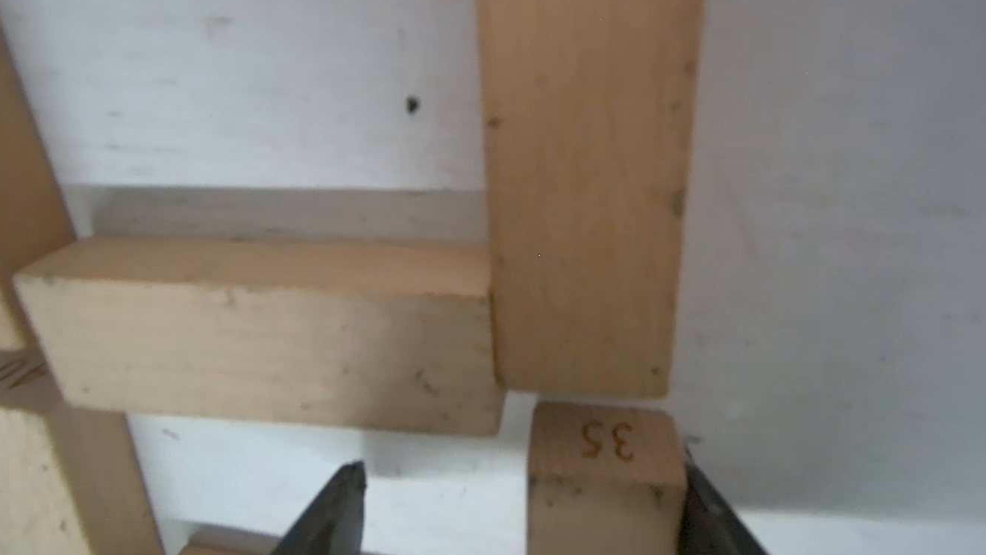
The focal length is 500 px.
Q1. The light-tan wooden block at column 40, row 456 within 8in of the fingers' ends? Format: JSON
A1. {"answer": true}

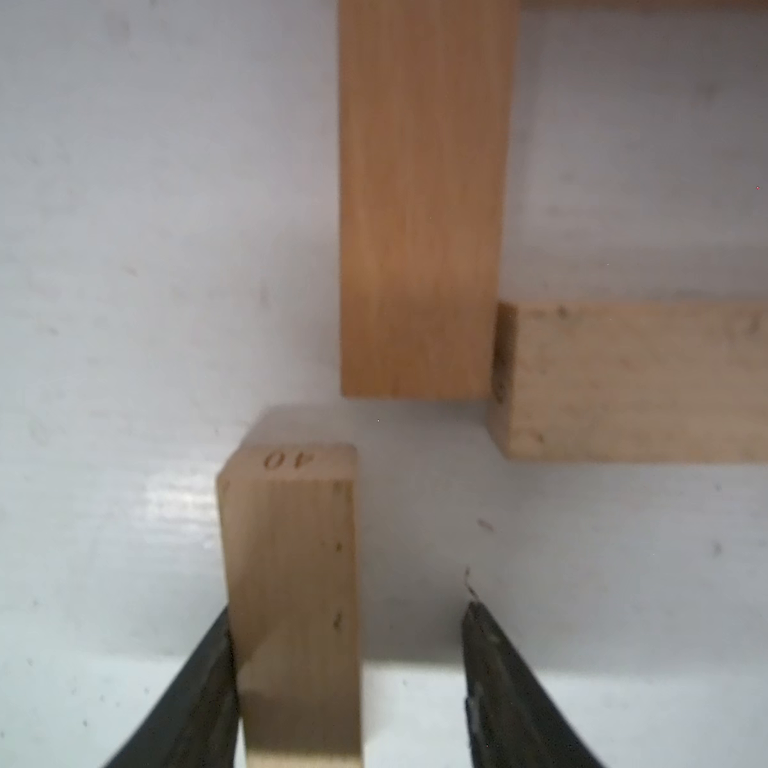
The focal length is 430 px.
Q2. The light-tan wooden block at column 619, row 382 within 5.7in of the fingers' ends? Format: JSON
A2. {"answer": true}

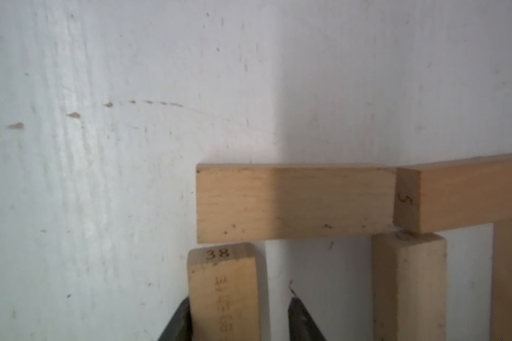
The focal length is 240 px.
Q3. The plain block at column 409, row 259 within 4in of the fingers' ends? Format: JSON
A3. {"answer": true}

